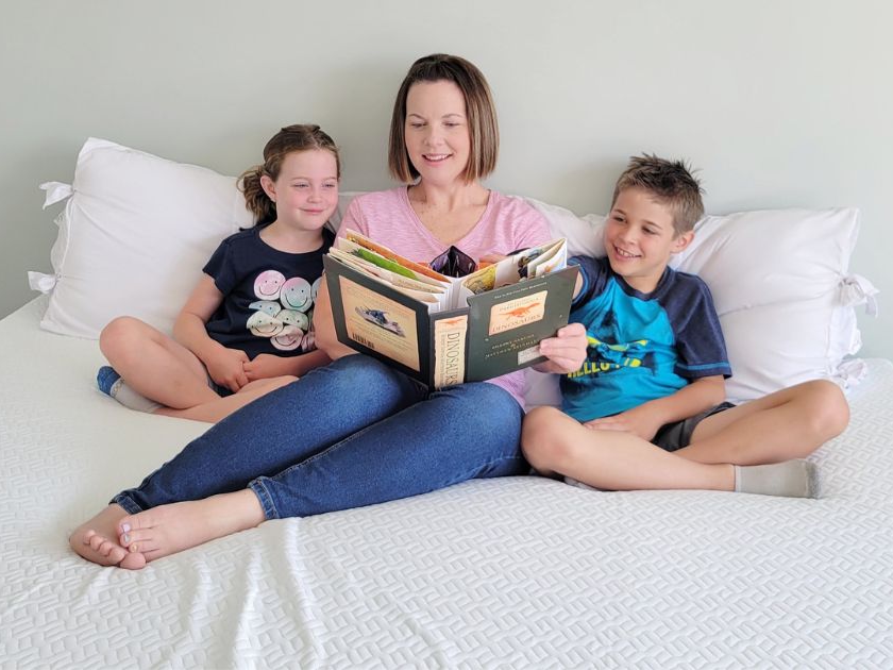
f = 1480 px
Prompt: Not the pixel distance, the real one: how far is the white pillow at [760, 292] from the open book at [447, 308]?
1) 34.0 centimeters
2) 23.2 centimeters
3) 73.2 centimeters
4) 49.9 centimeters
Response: 3

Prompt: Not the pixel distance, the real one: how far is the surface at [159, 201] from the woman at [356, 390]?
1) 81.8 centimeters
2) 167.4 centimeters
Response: 1

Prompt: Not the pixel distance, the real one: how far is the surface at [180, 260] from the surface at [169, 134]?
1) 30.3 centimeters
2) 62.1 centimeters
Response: 1

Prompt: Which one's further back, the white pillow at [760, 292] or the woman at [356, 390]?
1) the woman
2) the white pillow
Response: 2

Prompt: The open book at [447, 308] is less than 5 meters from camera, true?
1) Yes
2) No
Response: 1

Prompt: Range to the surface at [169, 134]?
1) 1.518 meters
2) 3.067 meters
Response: 2

